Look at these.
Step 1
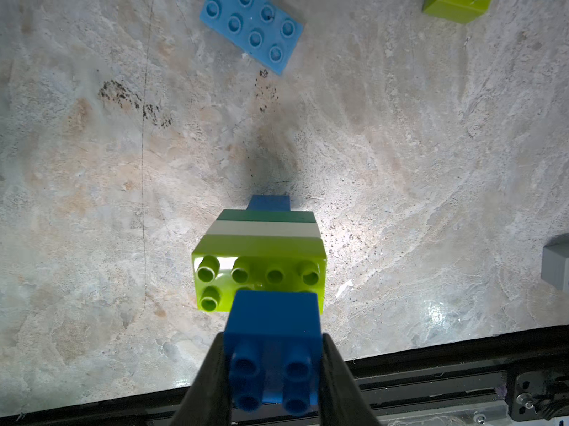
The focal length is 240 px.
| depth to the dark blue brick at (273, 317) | 0.08 m |
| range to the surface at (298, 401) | 0.08 m |
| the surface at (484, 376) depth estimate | 0.26 m |
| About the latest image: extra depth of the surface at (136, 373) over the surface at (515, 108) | 0.08 m |
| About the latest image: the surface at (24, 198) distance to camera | 0.20 m |
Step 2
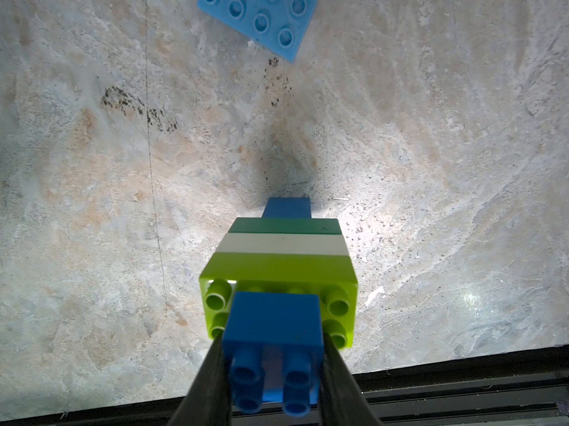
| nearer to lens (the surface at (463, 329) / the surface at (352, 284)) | the surface at (352, 284) |
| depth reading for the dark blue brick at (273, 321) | 0.08 m |
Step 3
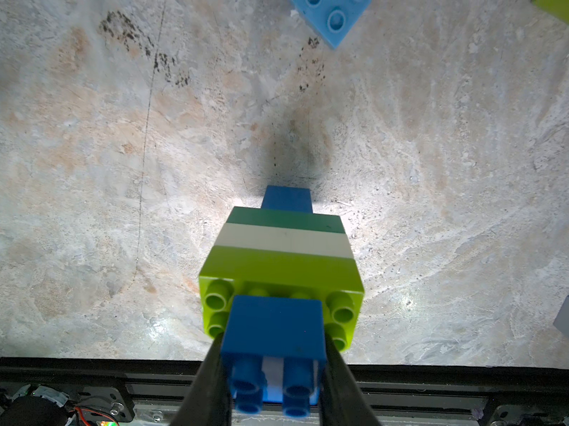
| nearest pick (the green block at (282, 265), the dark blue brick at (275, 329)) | the dark blue brick |
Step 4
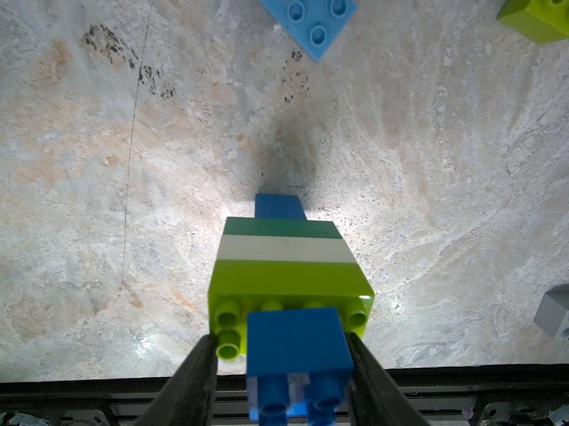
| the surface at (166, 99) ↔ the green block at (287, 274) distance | 0.13 m |
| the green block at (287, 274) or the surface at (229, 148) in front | the green block at (287, 274) |
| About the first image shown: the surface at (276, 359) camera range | 0.08 m |
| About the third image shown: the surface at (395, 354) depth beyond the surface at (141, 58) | 0.10 m |
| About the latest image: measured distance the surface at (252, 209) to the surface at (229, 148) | 0.05 m |
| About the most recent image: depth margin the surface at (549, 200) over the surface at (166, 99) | 0.03 m |
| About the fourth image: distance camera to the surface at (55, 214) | 0.18 m |
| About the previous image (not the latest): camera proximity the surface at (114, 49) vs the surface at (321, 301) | the surface at (321, 301) |
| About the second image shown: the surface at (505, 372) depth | 0.23 m |
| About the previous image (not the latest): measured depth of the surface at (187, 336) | 0.24 m |
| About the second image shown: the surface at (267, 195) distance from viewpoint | 0.19 m |
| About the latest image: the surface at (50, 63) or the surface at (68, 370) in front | the surface at (50, 63) |
